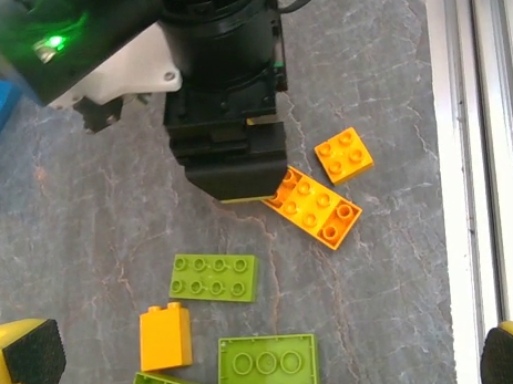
Operator: Robot self-check: advance 10 cm in gripper direction; still short of the orange brick @ (165, 329)? True or false?
Robot: true
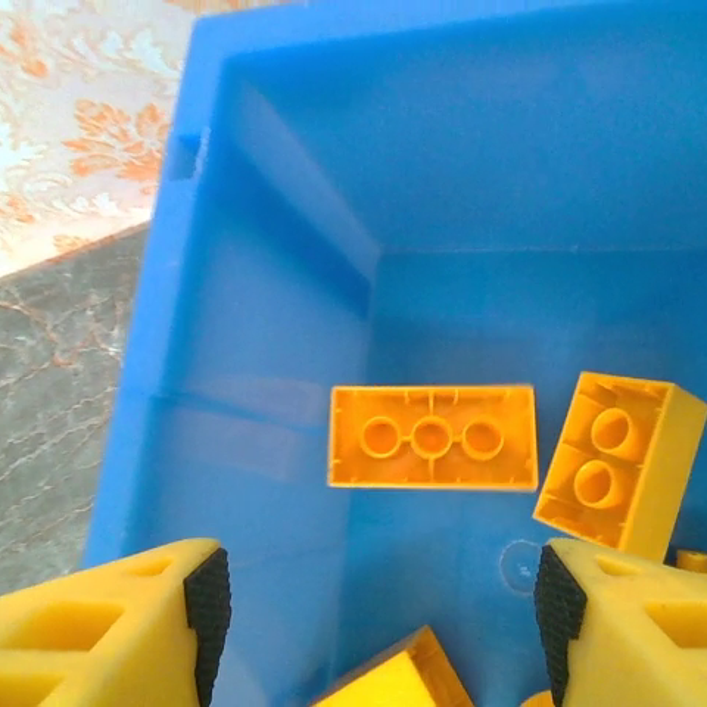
Operator: Robot self-check: advance 5 cm in gripper direction; still short of the small orange plastic rectangular brick @ (464, 438)? True or false?
Robot: true
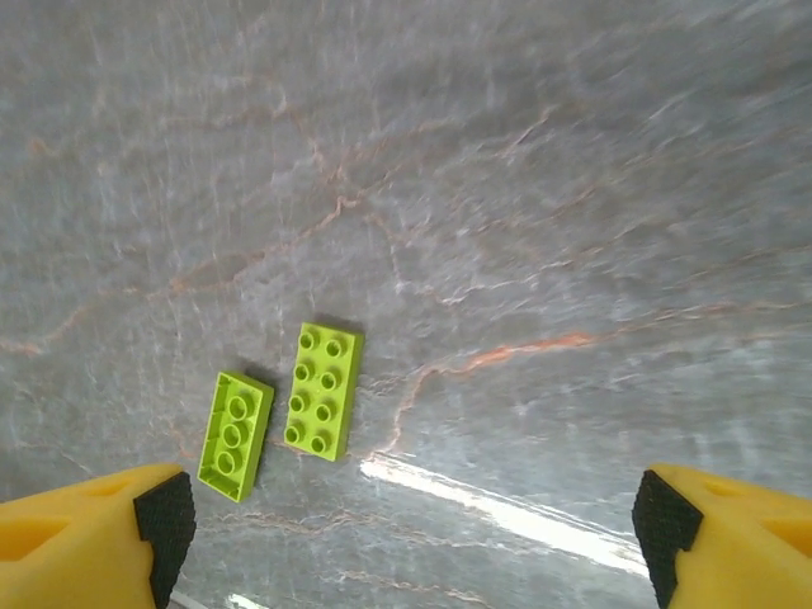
Operator: Robot self-check: advance 10 cm in gripper direction; still short of the green brick @ (241, 405)? True or false?
Robot: true
